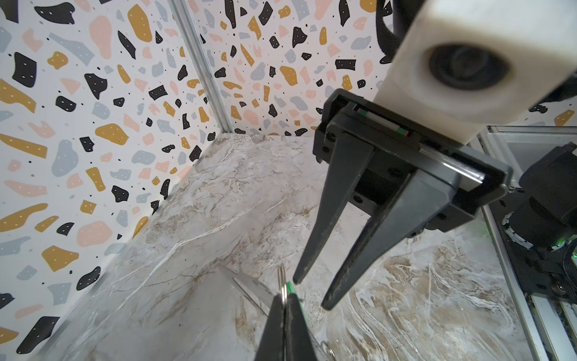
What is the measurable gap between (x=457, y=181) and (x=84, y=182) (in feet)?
1.92

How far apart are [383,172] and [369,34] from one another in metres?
0.52

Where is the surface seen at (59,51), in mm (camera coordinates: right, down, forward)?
(-409, -216, 364)

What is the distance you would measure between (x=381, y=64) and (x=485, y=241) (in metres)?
0.42

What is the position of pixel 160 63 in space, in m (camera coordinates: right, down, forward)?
(-0.339, -0.287, 0.544)

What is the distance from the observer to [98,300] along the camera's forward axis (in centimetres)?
37.9

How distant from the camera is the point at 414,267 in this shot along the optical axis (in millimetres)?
345

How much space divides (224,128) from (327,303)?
78.7 cm

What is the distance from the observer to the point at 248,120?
0.77 meters

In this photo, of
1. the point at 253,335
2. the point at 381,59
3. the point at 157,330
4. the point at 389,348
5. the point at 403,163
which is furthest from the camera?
the point at 381,59

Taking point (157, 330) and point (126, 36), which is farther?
point (126, 36)

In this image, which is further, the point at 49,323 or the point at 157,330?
the point at 49,323

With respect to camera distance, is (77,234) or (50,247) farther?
(77,234)

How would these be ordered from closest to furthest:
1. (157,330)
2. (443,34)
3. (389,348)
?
1. (443,34)
2. (389,348)
3. (157,330)

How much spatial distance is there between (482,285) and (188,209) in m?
0.59

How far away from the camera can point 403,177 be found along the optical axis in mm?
113

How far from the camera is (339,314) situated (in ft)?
1.02

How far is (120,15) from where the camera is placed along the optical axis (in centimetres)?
45.1

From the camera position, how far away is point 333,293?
0.326ft

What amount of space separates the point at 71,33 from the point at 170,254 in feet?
1.42

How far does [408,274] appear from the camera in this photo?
1.109ft

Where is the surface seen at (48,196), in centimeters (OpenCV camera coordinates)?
(-43.6, 2.7, 35.5)

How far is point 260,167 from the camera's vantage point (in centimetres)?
58.2
